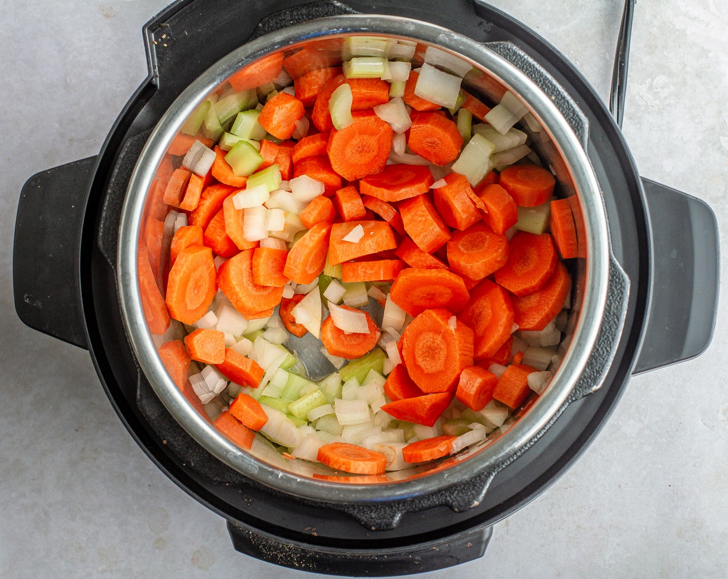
Q1. I'm about to grab the stainless steel inner pot at (543, 142). How wide is it?
A1. around 8.9 inches

Q2. Looking at the picture, what's the actual width of the white onion piece at (309, 313)?
A2. around 0.7 inches

Q3. Estimate the physical length of the white onion piece at (309, 313) from the picture.
A3. around 1.0 inches

Q4. Tell me if the carrot chunk at (437, 350) would slide into a 0.6 inches opening without touching the sides.
A4. no

